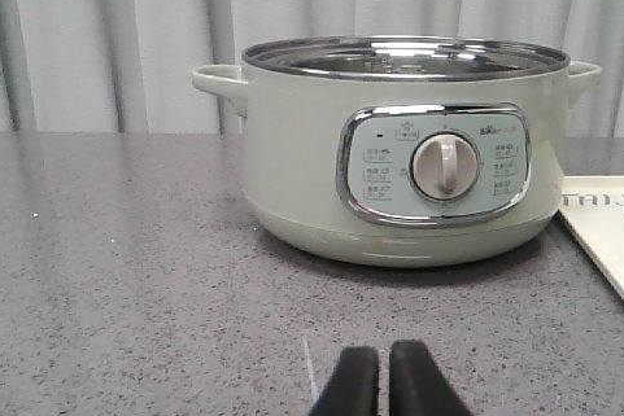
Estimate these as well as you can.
**How much do the fingers need to go left or right to get in line with the knob at [443, 167]?
[A] 4.2 cm right
[B] 4.2 cm left**
A

**Approach-axis distance from fingertips to the knob at [443, 167], please.
[A] 25.8 cm
[B] 47.2 cm**
A

